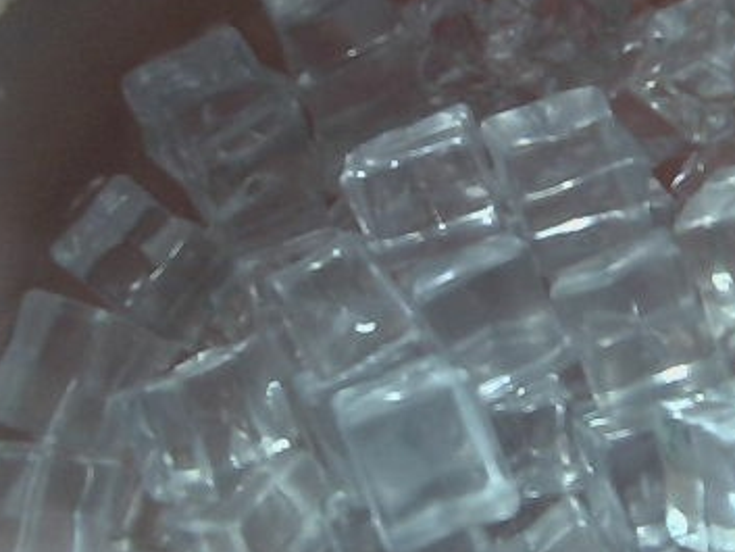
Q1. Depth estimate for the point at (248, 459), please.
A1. About 175mm.

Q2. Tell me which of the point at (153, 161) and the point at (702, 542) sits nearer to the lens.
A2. The point at (702, 542).

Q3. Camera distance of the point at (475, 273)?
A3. About 162mm.

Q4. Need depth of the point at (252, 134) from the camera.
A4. About 165mm.

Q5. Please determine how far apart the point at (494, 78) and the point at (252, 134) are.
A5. About 43mm.

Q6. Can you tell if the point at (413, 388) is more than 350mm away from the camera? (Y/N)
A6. N.

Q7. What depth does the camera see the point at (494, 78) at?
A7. About 166mm.

